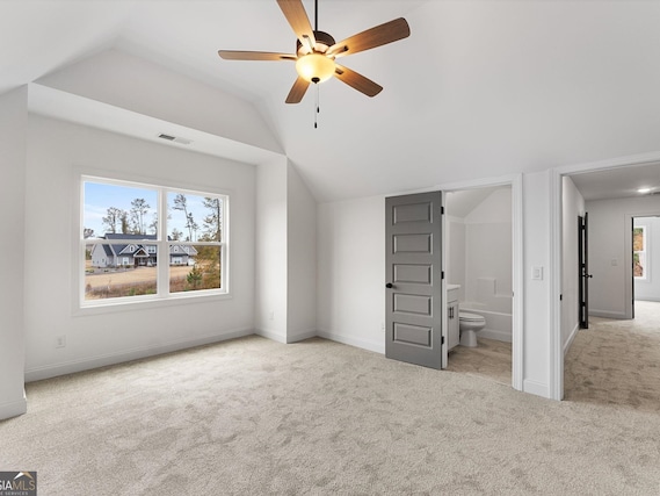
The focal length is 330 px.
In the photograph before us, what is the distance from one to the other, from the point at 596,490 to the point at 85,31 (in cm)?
455

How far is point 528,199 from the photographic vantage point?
10.6ft

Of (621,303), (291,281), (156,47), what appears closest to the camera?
(156,47)

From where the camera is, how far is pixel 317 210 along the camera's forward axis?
5.31m

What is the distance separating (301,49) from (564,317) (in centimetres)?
431

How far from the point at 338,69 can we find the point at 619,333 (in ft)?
20.3

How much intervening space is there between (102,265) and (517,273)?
182 inches

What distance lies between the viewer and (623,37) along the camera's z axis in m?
2.12

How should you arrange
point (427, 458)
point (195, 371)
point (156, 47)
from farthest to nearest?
1. point (195, 371)
2. point (156, 47)
3. point (427, 458)

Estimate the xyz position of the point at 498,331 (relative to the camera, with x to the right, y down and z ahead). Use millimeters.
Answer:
(2605, 1292, 5111)

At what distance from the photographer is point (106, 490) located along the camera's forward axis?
1876 millimetres

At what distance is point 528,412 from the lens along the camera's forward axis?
2.76 meters

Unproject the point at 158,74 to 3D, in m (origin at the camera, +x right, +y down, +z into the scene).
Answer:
(-1.76, -1.78, 3.45)

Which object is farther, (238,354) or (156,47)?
(238,354)

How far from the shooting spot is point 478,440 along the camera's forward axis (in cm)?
235

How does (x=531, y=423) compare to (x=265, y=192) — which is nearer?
(x=531, y=423)

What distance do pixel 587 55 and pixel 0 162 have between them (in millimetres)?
4455

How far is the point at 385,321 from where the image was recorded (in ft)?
14.2

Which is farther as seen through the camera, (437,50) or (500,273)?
(500,273)

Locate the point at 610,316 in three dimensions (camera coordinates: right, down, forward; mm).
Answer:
(5605, 1366, 6565)

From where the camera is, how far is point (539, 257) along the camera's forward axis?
10.4 feet

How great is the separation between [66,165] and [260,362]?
9.95 ft

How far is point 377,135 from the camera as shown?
368cm
